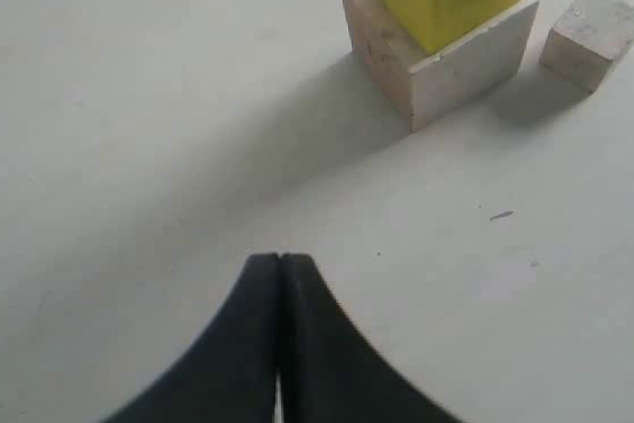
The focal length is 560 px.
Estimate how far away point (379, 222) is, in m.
0.355
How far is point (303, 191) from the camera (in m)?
0.376
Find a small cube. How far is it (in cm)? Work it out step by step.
Position in the image: (600, 25)
Edges: (562, 17), (621, 58)
Span in the image = √((621 − 562)² + (58 − 17)²) = 72 px
Actual span ≈ 4.0 cm
Distance = focal length × actual span / span in the image = 560 × 4.0 / 72 = 31.1 cm
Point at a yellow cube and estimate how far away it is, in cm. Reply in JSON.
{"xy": [441, 2], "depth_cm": 26.6}
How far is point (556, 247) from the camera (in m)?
0.327
